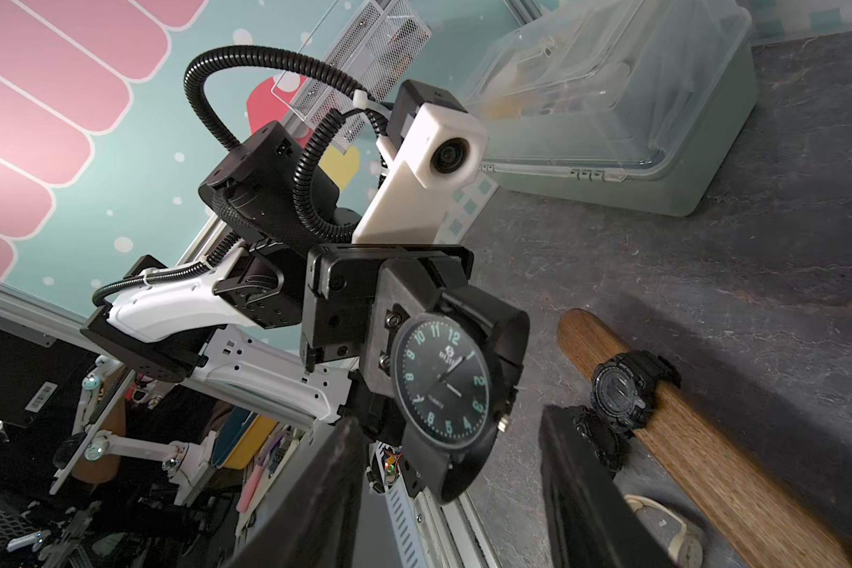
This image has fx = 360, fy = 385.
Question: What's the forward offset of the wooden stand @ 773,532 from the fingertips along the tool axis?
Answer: Close to 5.9 centimetres.

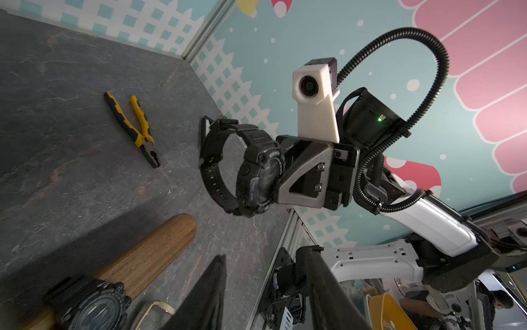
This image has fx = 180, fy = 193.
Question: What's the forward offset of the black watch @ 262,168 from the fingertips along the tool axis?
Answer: Close to 5.8 centimetres.

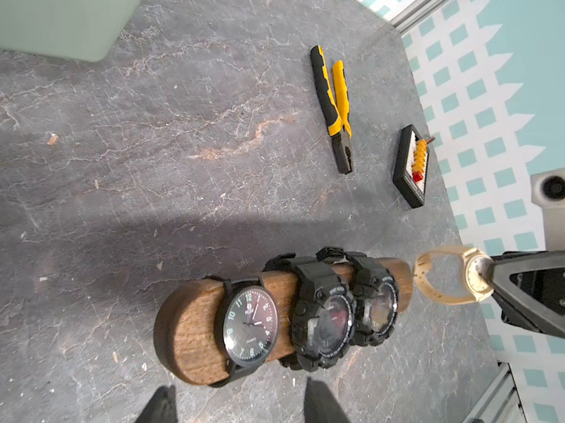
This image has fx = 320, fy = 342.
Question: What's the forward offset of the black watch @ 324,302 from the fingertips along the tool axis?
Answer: Close to 8.6 centimetres.

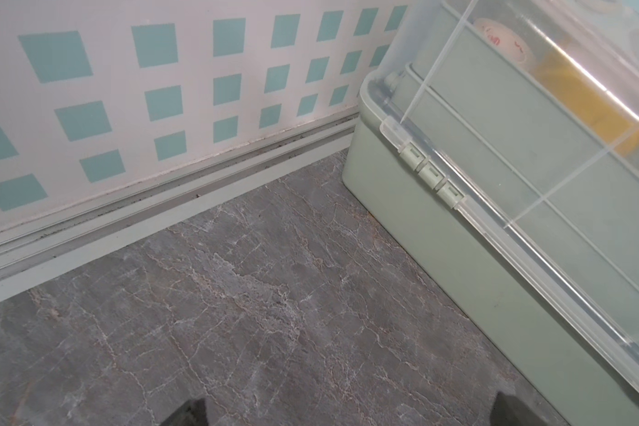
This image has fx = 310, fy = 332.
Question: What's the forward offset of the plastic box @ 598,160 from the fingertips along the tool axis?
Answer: Close to 11.2 centimetres.

